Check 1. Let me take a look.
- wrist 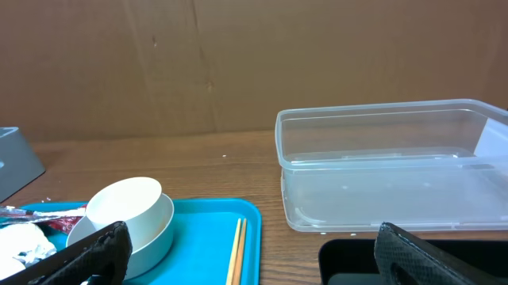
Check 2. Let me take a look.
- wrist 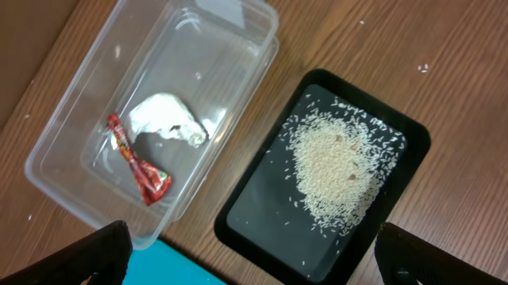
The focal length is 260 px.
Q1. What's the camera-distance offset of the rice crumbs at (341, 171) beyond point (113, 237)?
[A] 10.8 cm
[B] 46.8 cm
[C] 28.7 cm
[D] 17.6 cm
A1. [C] 28.7 cm

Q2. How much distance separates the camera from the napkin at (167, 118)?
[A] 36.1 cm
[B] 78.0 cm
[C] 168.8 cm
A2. [A] 36.1 cm

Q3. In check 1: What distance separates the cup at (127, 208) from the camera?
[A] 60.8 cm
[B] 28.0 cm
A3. [B] 28.0 cm

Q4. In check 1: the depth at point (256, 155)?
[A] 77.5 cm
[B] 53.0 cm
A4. [B] 53.0 cm

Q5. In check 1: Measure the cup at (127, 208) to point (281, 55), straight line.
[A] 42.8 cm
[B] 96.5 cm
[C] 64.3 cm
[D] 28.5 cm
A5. [A] 42.8 cm

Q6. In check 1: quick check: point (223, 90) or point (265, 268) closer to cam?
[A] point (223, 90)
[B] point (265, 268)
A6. [B] point (265, 268)

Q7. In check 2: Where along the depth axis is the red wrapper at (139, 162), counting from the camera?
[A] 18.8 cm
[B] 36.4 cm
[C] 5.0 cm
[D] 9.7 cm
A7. [B] 36.4 cm

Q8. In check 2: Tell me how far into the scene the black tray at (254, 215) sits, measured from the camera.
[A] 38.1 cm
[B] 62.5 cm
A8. [A] 38.1 cm

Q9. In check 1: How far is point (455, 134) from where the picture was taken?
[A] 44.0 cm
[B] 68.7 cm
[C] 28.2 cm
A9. [A] 44.0 cm

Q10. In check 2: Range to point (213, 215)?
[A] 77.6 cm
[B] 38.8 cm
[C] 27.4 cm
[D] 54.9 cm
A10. [B] 38.8 cm

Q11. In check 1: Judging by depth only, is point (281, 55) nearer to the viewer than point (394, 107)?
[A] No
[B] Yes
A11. [A] No

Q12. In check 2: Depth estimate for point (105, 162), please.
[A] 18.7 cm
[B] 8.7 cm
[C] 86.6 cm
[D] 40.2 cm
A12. [D] 40.2 cm

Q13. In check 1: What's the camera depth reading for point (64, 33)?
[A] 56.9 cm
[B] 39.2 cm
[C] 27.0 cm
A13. [A] 56.9 cm

